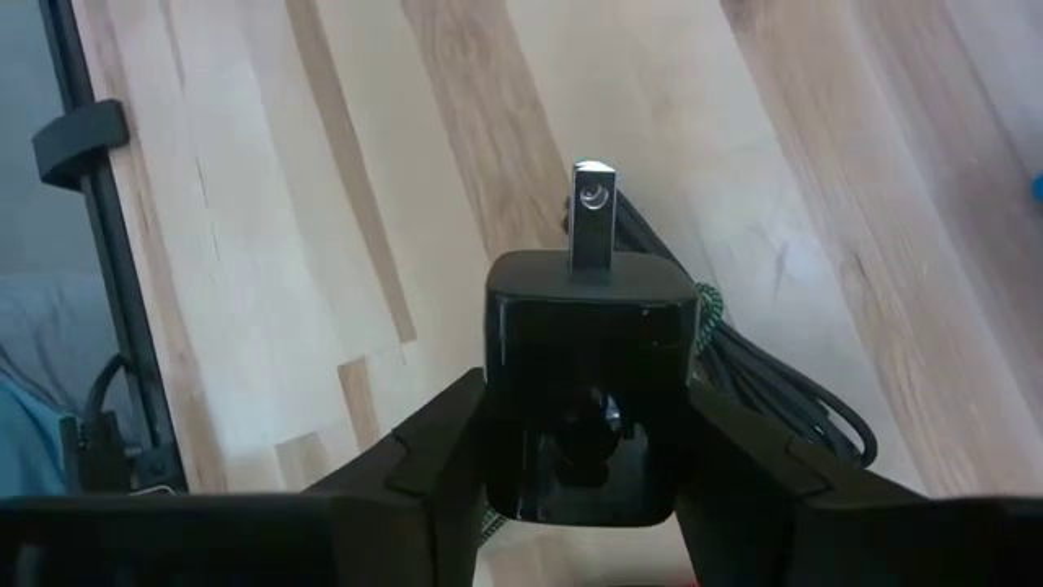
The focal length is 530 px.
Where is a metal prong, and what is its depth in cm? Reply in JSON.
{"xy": [592, 209], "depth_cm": 8.1}
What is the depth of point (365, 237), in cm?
25.6
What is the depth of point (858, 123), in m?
0.215
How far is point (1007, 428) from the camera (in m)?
0.197
